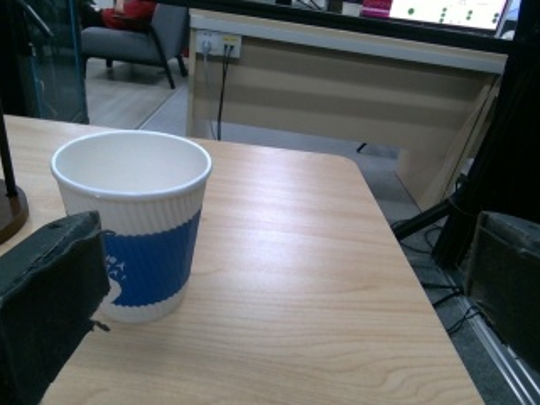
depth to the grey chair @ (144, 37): 119 inches
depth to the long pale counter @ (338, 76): 58 inches
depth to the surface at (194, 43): 55 inches
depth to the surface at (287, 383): 8 inches
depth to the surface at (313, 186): 16 inches
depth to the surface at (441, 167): 67 inches
